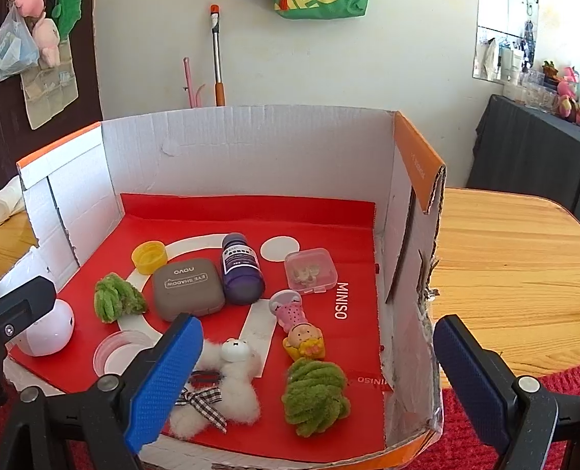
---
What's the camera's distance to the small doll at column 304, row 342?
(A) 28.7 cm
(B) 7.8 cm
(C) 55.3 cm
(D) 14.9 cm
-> D
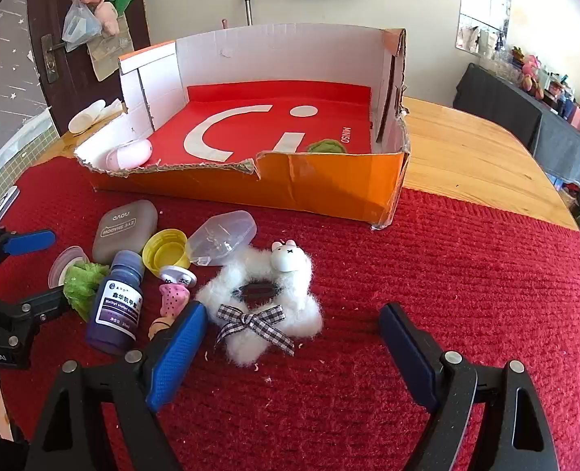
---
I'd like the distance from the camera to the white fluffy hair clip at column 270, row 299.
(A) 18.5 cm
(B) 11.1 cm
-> B
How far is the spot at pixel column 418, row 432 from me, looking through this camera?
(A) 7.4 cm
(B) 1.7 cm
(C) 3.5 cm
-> A
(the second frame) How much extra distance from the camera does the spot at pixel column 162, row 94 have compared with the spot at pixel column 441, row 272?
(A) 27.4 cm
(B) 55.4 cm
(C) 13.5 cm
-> C
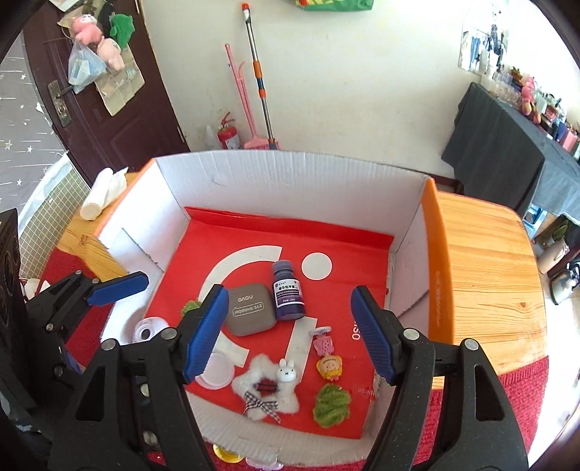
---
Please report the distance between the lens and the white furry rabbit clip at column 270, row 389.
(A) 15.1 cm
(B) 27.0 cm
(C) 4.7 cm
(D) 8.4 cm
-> A
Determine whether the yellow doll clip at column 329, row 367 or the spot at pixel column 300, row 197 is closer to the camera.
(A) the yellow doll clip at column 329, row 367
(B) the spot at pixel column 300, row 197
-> A
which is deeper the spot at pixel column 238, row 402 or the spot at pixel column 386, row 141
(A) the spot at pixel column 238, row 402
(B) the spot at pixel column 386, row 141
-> B
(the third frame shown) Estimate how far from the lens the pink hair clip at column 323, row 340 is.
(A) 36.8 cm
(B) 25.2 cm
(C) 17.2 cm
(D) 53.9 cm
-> C
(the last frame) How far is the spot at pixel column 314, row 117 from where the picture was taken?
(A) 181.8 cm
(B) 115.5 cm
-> B
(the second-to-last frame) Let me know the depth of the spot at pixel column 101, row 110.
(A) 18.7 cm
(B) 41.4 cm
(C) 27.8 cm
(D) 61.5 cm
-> B
